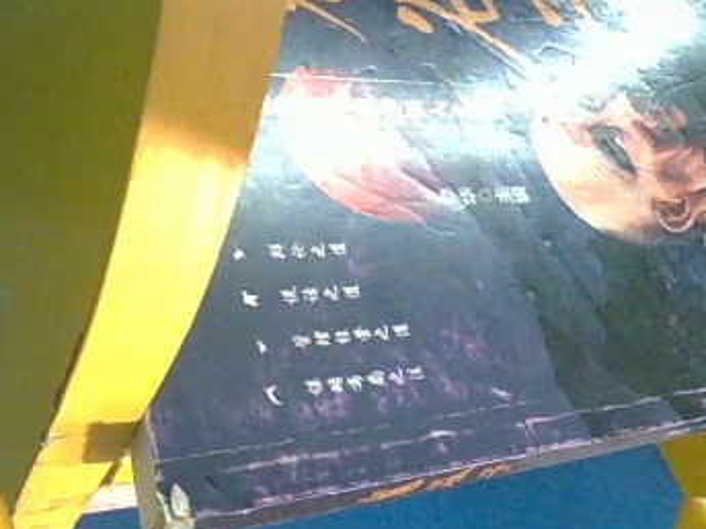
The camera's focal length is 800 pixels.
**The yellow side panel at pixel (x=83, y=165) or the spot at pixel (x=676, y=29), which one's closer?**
the yellow side panel at pixel (x=83, y=165)

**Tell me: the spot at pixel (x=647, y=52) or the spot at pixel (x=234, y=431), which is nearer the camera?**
the spot at pixel (x=234, y=431)

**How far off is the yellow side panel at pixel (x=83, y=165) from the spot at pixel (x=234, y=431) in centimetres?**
about 4.4 cm

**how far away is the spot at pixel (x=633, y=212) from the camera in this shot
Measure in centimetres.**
about 16.5 cm

